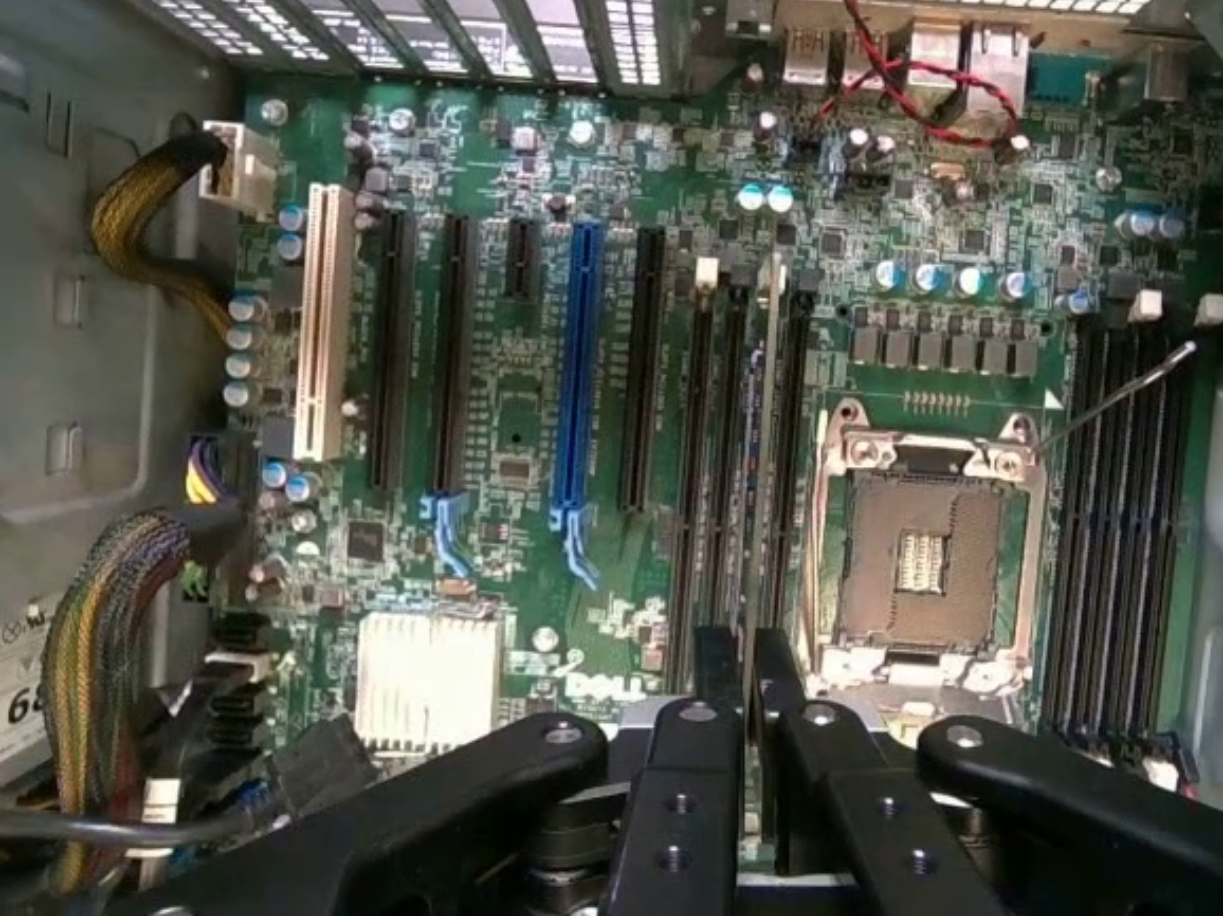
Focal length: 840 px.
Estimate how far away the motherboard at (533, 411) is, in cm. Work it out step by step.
Actual size ≈ 28.1 cm
Edge pixels: (230, 421), (1093, 395)
Size in the image = √((1093 − 230)² + (421 − 395)²) = 863 px
Depth = focal length × actual size ÷ size in the image = 840 × 28.1 ÷ 863 = 27.4 cm
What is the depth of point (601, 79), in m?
0.26
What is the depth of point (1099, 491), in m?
0.27
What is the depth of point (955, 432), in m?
0.27
